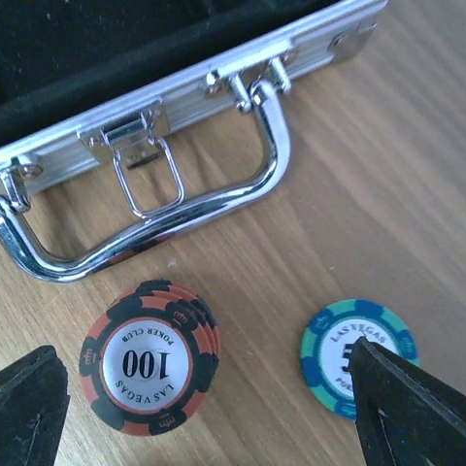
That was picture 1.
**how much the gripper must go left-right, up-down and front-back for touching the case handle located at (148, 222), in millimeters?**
left by 21 mm, up by 17 mm, forward by 50 mm

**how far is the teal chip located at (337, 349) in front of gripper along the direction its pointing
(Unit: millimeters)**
about 28 mm

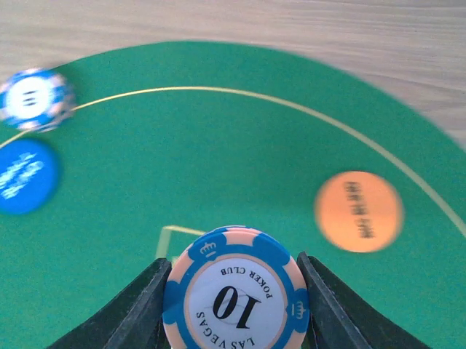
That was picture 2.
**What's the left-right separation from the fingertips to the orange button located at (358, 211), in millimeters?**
right by 75 mm

